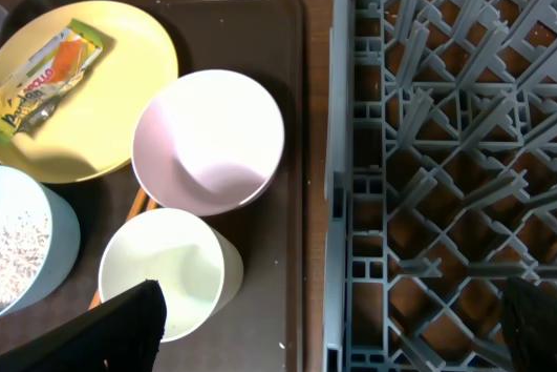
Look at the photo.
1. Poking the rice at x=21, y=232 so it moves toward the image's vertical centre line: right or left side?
left
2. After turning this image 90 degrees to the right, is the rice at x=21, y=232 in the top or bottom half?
top
